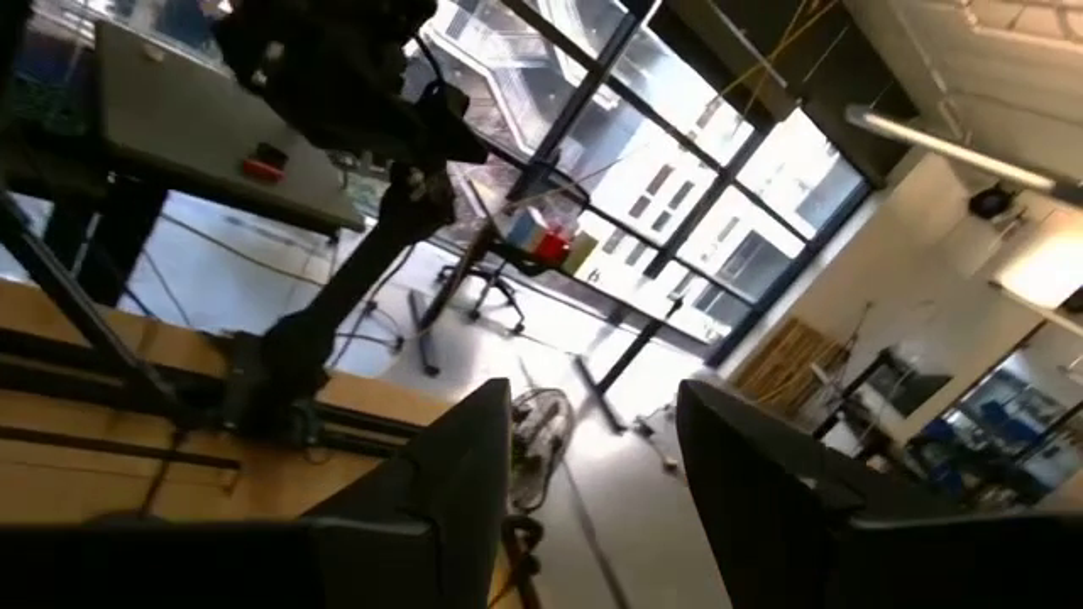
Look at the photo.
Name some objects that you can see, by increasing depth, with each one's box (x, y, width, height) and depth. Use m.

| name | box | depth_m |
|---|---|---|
| grey table | [80, 22, 286, 282] | 1.014 |
| red object | [242, 159, 42, 24] | 1.040 |
| red object | [533, 232, 37, 34] | 2.664 |
| office chair | [437, 162, 154, 173] | 2.739 |
| fluorescent light | [997, 213, 86, 97] | 4.644 |

